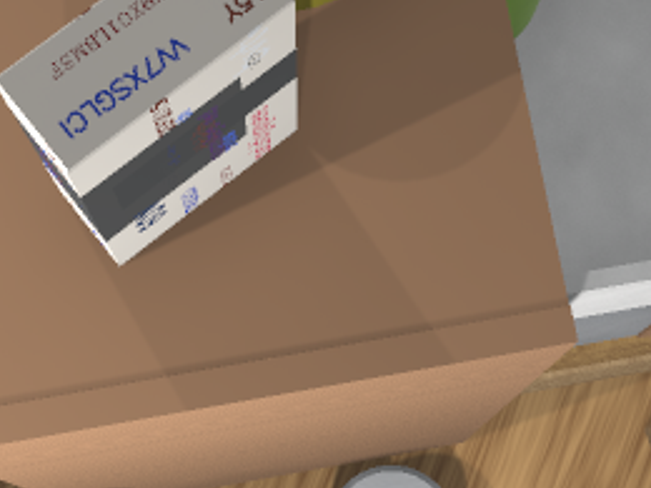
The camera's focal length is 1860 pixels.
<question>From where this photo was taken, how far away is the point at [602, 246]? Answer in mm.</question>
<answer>863 mm</answer>
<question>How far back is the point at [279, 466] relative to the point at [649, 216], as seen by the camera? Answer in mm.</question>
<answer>284 mm</answer>
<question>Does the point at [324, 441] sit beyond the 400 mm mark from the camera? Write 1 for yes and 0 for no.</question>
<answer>1</answer>
